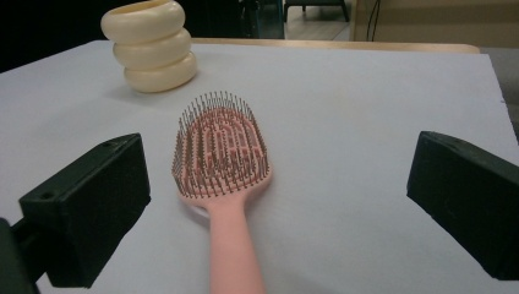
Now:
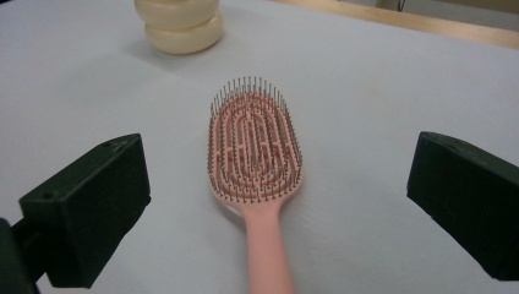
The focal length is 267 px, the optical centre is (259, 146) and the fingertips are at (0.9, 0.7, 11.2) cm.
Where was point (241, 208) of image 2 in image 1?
[205, 203]
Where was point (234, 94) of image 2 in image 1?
[203, 110]
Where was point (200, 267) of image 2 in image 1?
[163, 273]
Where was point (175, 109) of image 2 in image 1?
[148, 134]
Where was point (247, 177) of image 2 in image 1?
[214, 177]
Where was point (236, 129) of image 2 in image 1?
[205, 140]
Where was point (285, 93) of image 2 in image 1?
[254, 108]
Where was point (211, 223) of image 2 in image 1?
[177, 228]
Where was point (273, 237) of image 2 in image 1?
[237, 224]
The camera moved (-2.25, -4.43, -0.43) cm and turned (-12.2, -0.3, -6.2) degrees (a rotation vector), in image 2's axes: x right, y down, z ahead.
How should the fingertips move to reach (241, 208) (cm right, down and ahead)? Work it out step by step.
Match in image 1: (205, 203)
Lens distortion: small
Without the rotation = (205, 203) rotated by (12.2, 0.3, 6.2) degrees = (205, 139)
Shift in y = 139 - 208 = -69 px
Pixels from centre = 139 - 146 = -7 px
Depth = (focal length · move down - pixels from centre · move ahead) / shift = (267 · (-4.43) - (-7) · (-0.43)) / (-69) = (-1182.81 - 3.01) / (-69) = -1185.82 / (-69) = 17.2 cm
Right of the camera = (x - centre x) · depth / focal length = (241 - 259) · 17.2 / 267 = -1.2 cm
Down from the camera = (y - centre y) · depth / focal length = (208 - 146) · 17.2 / 267 = 4.0 cm
Offset = (right, down, depth) - fingertips = (-1.2, 4.0, 17.2) - (0.9, 0.7, 11.2) = (-2.1, 3.3, 6.0) cm
Between the fingers? no
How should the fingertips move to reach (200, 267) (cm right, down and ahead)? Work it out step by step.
Match in image 1: (163, 273)
Lens distortion: small
Without the rotation = (163, 273) rotated by (12.2, 0.3, 6.2) degrees = (162, 199)
Shift in y = 199 - 267 = -68 px
Pixels from centre = 199 - 146 = 53 px
Depth = (focal length · move down - pixels from centre · move ahead) / shift = (267 · (-4.43) - 53 · (-0.43)) / (-68) = (-1182.81 - (-22.79)) / (-68) = -1160.02 / (-68) = 17.1 cm
Right of the camera = (x - centre x) · depth / focal length = (200 - 259) · 17.1 / 267 = -3.8 cm
Down from the camera = (y - centre y) · depth / focal length = (267 - 146) · 17.1 / 267 = 7.7 cm
Offset = (right, down, depth) - fingertips = (-3.8, 7.7, 17.1) - (0.9, 0.7, 11.2) = (-4.7, 7.0, 5.9) cm
Between the fingers? no
